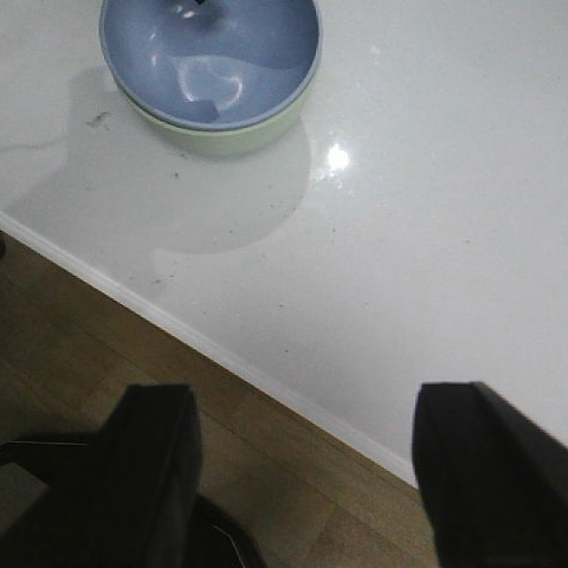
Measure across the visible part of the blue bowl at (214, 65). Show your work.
Actual size ≈ 12.7 cm
Opposite edges: (108, 65), (316, 65)
Apparent size = 316 − 108 = 208 px
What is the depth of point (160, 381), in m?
1.139
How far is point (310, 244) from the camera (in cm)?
38.6
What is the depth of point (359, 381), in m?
0.350
